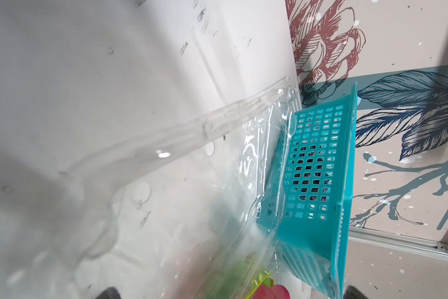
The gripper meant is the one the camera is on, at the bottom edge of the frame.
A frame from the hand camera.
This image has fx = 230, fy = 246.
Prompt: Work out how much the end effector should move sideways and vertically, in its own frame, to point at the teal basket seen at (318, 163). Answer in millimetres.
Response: Right by 114 mm / down by 37 mm

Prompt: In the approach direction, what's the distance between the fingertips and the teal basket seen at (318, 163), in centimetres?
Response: 19.7 cm

